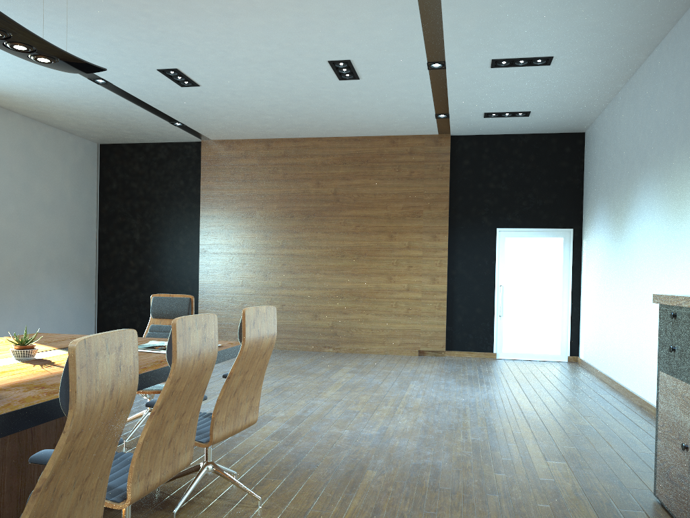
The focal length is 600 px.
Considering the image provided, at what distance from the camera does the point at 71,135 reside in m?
10.5

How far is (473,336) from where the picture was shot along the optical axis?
9.98 metres

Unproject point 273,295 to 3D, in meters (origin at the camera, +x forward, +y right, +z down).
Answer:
(10.53, -1.25, 0.16)

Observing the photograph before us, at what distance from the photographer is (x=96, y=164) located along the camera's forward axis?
441 inches

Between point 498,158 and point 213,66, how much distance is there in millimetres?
5041

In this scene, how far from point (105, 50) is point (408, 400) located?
16.5ft

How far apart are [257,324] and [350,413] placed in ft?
8.74

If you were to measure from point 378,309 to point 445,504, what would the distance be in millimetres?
6802

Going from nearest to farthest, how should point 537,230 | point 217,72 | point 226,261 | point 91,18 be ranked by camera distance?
1. point 91,18
2. point 217,72
3. point 537,230
4. point 226,261

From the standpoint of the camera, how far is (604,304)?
8.07m

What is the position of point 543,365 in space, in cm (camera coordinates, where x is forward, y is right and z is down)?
(920, 306, 122)

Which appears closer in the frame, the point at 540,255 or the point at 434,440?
the point at 434,440

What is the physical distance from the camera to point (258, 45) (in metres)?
6.28

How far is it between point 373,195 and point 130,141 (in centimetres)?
464

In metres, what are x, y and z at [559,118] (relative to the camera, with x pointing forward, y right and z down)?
(8.83, 3.17, -2.49)

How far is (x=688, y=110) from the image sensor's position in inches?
204

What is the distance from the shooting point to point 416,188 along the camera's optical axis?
10.0 m

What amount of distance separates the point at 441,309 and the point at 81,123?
21.8 ft

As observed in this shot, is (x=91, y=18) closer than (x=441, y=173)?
Yes

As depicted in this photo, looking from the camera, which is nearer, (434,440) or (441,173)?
(434,440)

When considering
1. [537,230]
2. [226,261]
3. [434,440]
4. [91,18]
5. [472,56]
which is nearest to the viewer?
[434,440]

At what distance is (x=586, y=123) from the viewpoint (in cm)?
909

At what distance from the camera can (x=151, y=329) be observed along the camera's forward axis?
5.02 m
